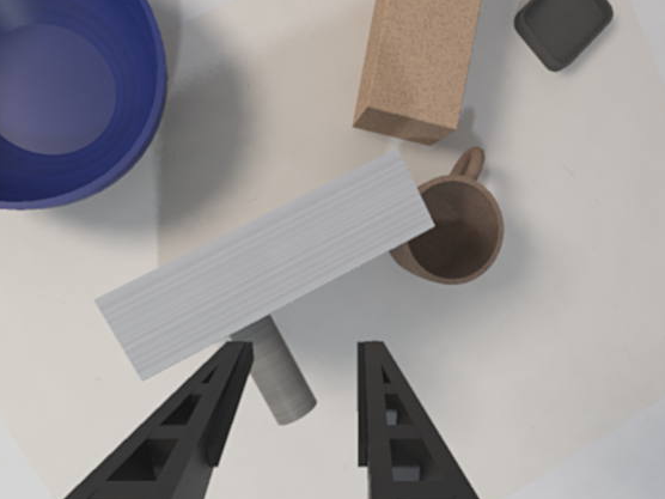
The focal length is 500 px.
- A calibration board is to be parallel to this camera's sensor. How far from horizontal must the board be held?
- Approximately 9°.
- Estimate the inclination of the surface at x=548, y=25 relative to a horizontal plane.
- Approximately 0°.
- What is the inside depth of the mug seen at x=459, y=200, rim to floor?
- Approximately 5.3 cm.
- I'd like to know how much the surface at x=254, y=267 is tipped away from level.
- Approximately 0°.
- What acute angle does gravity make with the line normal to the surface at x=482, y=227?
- Approximately 86°.
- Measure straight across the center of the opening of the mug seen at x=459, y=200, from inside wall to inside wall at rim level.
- Approximately 6.6 cm.
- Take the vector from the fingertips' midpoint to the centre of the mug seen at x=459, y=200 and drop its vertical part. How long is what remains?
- Approximately 12.6 cm.
